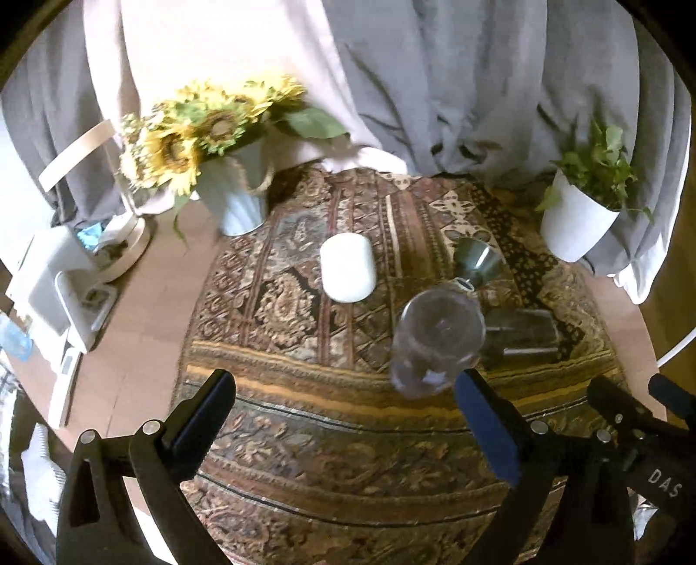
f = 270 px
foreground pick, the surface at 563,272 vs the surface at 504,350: the surface at 504,350
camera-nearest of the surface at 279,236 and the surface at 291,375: the surface at 291,375
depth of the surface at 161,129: 214 mm
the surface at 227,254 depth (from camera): 412 mm
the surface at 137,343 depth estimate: 316 mm
